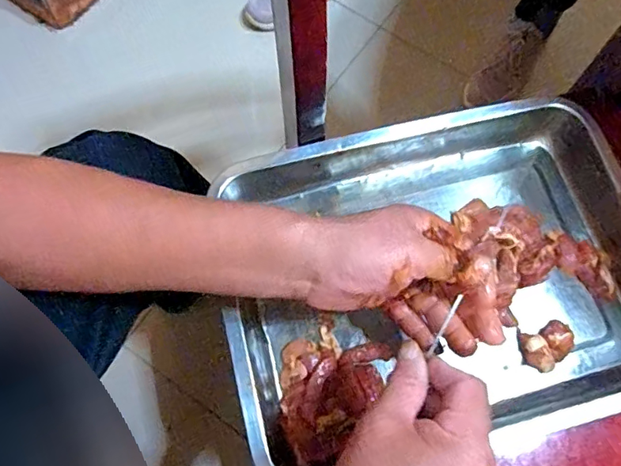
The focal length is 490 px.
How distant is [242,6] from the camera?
103.8 centimetres

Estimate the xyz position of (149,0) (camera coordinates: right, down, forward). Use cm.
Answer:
(-34.4, -49.8, 105.7)

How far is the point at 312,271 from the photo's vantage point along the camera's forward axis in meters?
0.293

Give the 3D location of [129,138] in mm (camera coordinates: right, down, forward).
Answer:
(-155, -81, 423)

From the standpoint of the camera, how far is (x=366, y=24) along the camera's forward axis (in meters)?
1.059

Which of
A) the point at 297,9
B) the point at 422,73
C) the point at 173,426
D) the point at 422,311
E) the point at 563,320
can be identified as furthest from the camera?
the point at 422,73

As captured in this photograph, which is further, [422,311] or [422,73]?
[422,73]

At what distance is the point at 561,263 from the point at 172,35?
91.1 cm

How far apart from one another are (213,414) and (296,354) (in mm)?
491

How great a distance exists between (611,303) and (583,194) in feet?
0.329

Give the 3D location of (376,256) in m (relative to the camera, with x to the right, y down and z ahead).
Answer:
(0.039, 0.014, 0.286)

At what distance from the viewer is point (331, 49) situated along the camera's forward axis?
3.350 ft

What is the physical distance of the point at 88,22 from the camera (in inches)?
40.63

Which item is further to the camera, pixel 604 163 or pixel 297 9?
pixel 604 163

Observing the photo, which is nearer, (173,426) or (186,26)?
(173,426)

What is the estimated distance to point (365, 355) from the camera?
39.0 centimetres

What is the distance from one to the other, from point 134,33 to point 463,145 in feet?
2.762

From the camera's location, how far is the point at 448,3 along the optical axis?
1.007 metres

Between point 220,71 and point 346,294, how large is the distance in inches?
31.46

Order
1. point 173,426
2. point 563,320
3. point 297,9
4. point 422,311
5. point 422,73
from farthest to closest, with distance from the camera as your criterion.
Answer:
1. point 422,73
2. point 173,426
3. point 563,320
4. point 422,311
5. point 297,9

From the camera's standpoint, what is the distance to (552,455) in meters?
0.378

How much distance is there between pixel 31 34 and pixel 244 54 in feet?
1.540

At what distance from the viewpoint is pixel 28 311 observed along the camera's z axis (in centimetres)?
35.1
